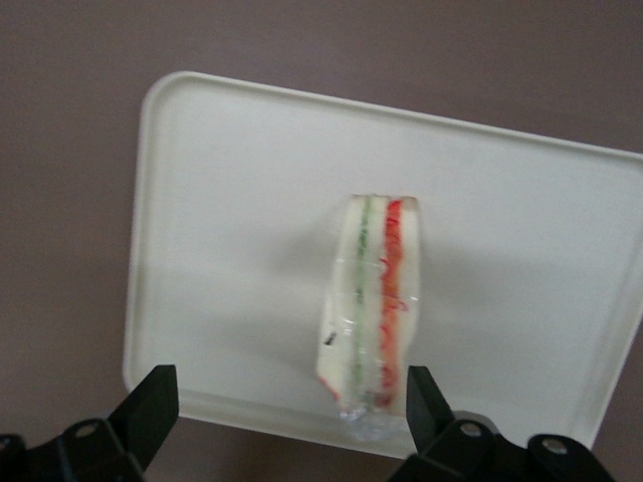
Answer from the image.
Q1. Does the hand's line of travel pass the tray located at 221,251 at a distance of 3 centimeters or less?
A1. no

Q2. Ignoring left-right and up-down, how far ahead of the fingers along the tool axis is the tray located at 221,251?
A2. That'd be 141 millimeters.

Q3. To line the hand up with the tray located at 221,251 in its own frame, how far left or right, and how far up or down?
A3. Go 65 millimeters to the left and 25 millimeters up.

